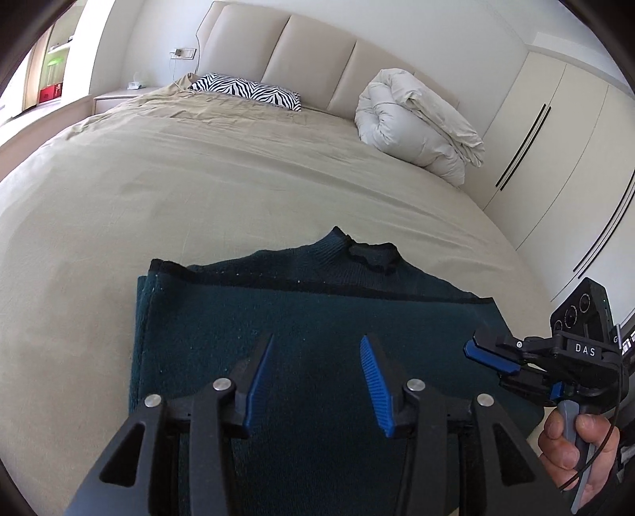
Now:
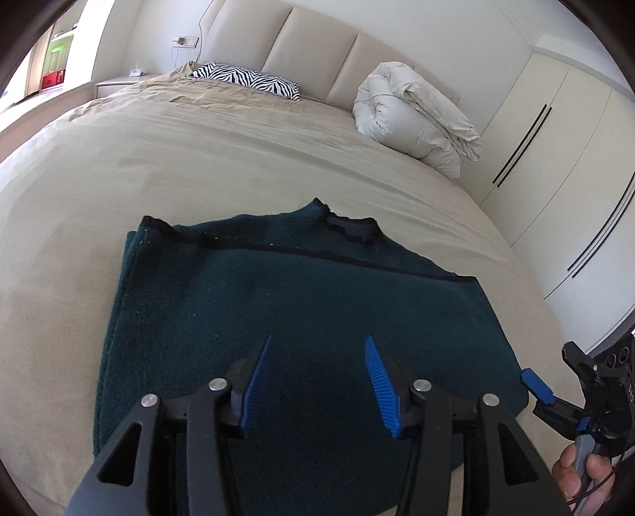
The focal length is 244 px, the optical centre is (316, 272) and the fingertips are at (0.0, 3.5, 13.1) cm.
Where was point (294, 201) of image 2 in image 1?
[309, 226]
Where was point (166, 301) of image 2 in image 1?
[189, 353]
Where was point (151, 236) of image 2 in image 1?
[163, 281]
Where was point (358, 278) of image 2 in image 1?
[384, 312]
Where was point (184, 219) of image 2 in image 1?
[198, 256]
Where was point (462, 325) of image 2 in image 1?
[481, 348]
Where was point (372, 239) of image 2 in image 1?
[393, 266]
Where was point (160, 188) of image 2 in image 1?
[168, 218]
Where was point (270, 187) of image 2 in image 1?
[283, 211]
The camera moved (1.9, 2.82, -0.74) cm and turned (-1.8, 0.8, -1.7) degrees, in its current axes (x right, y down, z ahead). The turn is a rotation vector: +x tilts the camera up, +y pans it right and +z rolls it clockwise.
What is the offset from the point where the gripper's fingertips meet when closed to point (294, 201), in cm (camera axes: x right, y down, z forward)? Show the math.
Same point in image 1: (309, 226)
Lens distortion: too large to triangulate
Depth by eye ≈ 33.4 cm
Right of the camera ≈ -3.1 cm
Down from the camera ≈ -10.2 cm
Offset = (right, down, depth) - fingertips = (-3.1, -10.2, 33.4) - (0.0, 3.5, 13.1) = (-3.1, -13.7, 20.3) cm
Between the fingers? no
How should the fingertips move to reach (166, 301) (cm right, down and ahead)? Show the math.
Same point in image 1: (189, 353)
Lens distortion: too large to triangulate
Depth by eye ≈ 14.9 cm
Right of the camera ≈ -10.7 cm
Down from the camera ≈ 2.0 cm
Offset = (right, down, depth) - fingertips = (-10.7, 2.0, 14.9) - (0.0, 3.5, 13.1) = (-10.7, -1.5, 1.8) cm
Between the fingers? no
